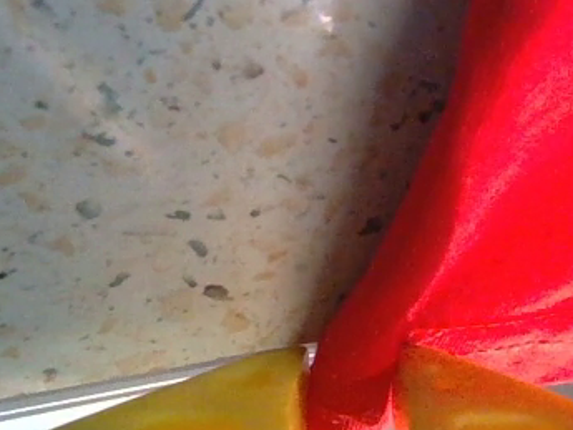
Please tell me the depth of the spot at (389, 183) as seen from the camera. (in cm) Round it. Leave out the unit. 8
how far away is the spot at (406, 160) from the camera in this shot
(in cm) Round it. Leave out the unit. 8
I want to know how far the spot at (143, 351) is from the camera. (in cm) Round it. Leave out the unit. 8
